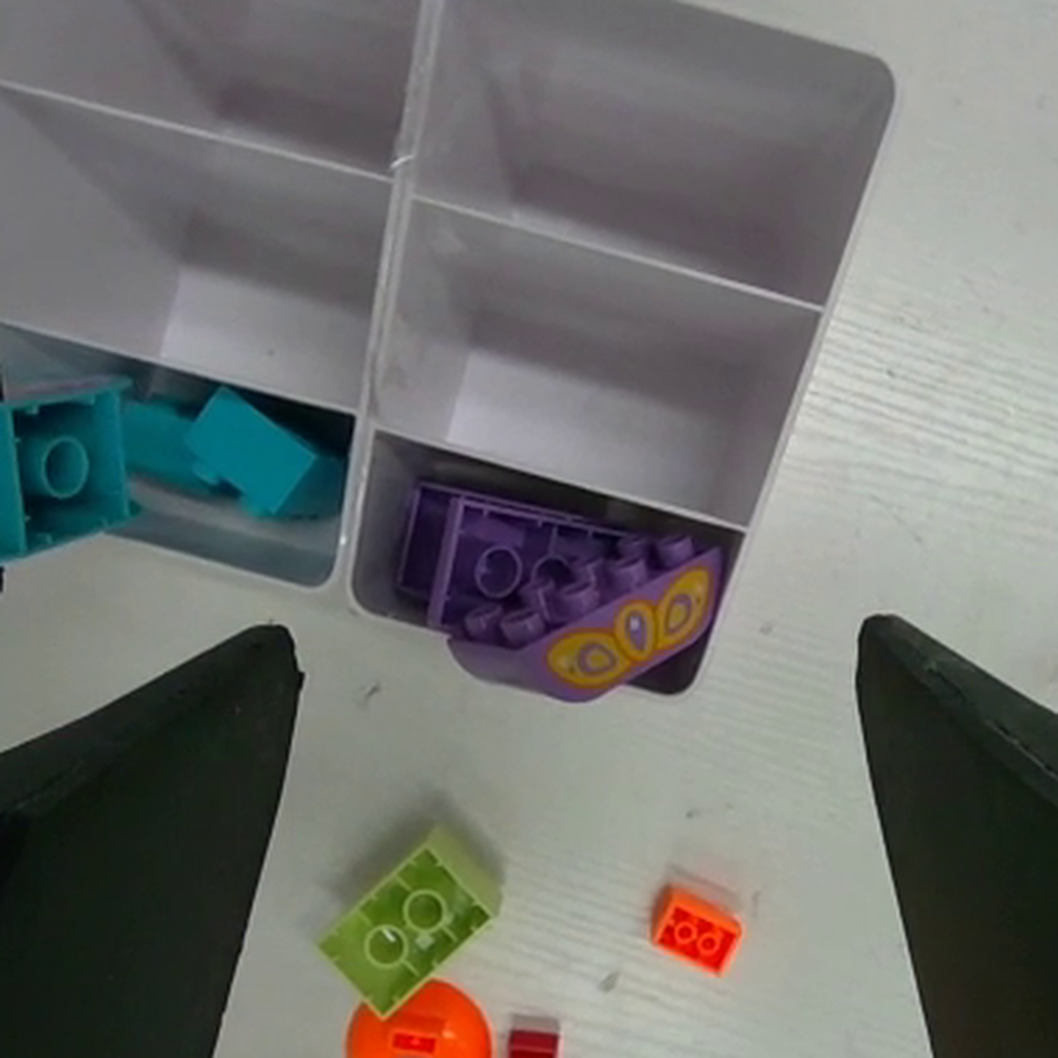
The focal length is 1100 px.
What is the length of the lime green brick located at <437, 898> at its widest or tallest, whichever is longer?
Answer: about 5.2 centimetres
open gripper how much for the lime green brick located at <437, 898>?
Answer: about 3.0 centimetres
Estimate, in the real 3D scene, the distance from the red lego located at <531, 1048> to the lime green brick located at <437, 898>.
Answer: about 5.9 centimetres
